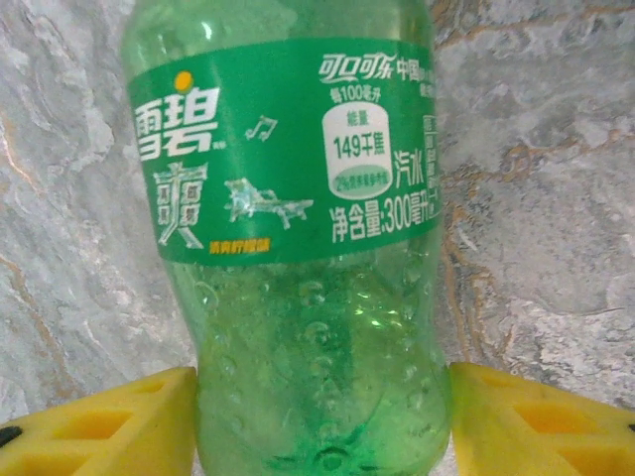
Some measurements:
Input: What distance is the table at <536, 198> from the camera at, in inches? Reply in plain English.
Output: The table at <536, 198> sits about 4.8 inches away.
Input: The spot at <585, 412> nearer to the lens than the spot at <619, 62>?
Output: Yes.
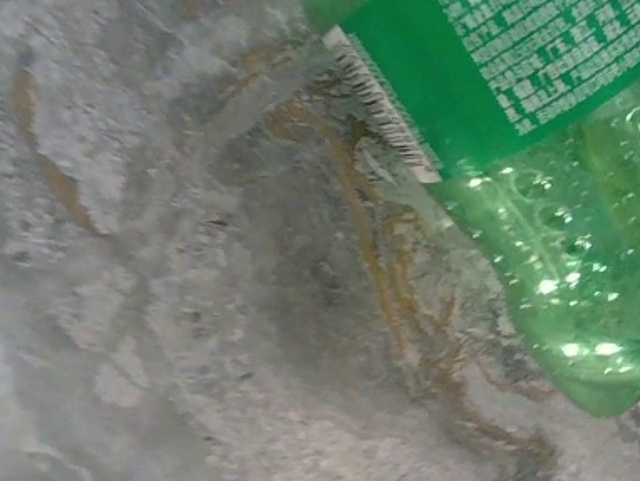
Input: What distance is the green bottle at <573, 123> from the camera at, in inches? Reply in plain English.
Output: The green bottle at <573, 123> sits about 3.8 inches away.
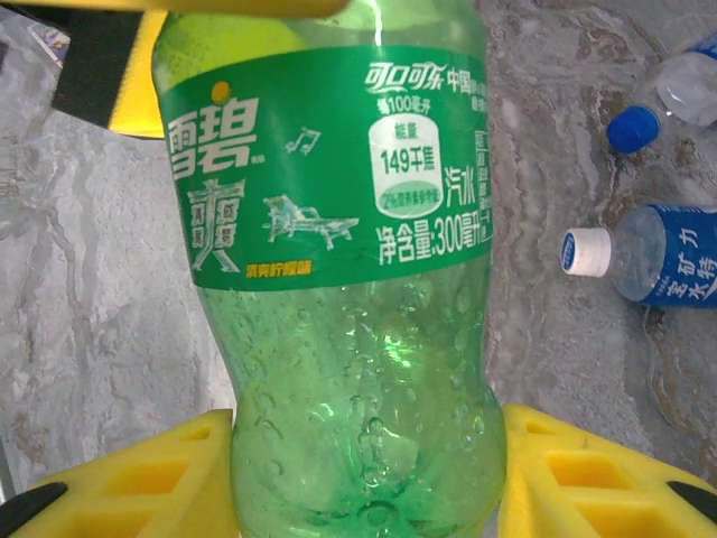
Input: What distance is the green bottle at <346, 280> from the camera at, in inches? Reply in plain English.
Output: The green bottle at <346, 280> sits about 2.4 inches away.
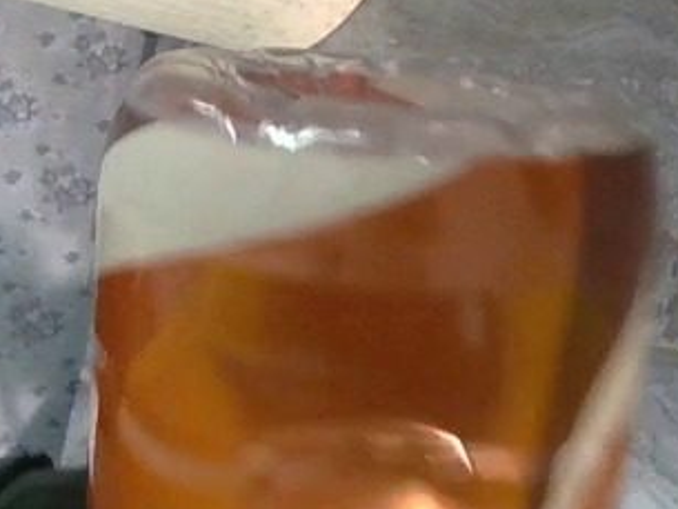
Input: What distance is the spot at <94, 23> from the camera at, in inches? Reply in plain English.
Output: The spot at <94, 23> sits about 28.5 inches away.
